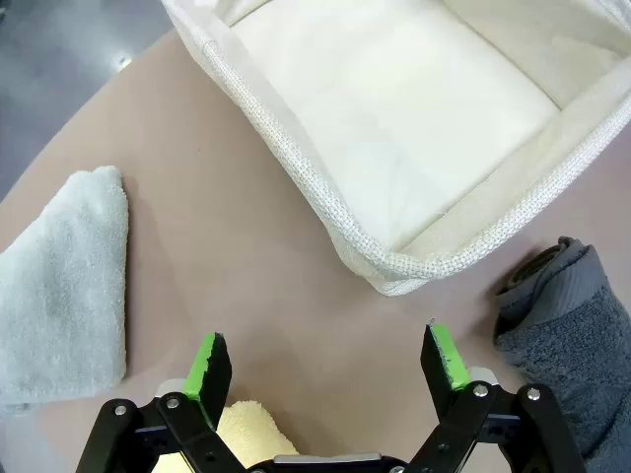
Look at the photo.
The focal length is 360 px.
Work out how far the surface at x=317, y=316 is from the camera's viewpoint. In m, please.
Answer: 0.245
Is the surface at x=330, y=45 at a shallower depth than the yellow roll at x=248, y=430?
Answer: no
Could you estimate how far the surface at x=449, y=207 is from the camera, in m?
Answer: 0.236
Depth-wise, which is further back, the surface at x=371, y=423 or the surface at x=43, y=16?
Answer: surface at x=43, y=16
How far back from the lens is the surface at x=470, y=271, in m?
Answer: 0.233
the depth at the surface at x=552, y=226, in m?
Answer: 0.227
